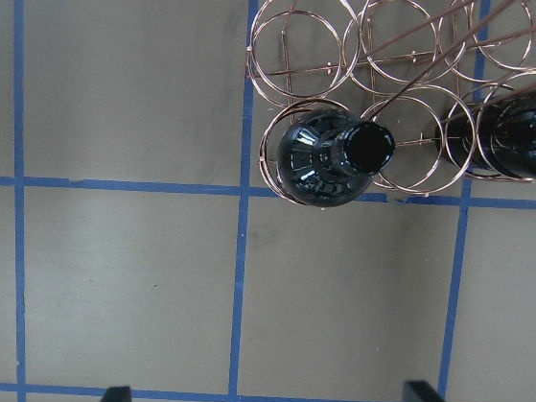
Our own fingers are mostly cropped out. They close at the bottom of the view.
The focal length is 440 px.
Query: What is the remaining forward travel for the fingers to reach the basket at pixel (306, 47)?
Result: about 0.317 m
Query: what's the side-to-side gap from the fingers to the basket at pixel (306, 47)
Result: right by 0.064 m
